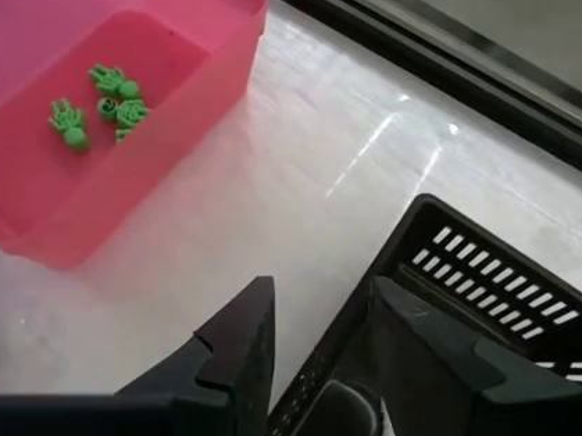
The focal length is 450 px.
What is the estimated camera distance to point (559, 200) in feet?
0.936

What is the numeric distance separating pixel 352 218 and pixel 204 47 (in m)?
0.150

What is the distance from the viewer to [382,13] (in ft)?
1.031

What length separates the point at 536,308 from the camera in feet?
0.716

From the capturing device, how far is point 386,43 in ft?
1.029

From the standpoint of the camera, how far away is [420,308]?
0.288 ft

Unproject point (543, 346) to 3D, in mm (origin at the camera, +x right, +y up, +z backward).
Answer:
(129, -65, -228)

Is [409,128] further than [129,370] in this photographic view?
Yes

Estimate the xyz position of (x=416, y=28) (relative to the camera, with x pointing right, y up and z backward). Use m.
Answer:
(0.086, 0.131, -0.313)

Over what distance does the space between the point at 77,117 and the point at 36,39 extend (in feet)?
0.189

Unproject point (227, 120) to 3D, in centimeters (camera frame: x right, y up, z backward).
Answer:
(-4.0, 6.2, -28.6)

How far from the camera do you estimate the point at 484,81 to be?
0.301 m

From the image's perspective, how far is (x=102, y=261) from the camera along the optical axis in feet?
0.792

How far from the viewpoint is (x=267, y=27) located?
321 millimetres

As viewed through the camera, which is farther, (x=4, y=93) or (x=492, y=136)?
(x=492, y=136)

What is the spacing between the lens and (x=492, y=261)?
0.216m

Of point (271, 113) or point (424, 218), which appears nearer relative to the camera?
point (424, 218)

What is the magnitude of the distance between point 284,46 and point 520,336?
234 mm

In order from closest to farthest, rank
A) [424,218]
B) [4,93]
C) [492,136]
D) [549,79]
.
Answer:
[424,218] < [4,93] < [492,136] < [549,79]

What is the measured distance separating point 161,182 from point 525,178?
0.227 m

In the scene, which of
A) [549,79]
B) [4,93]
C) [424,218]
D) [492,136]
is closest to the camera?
[424,218]

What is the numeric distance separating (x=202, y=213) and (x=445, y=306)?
14.5 centimetres

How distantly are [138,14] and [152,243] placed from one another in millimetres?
166
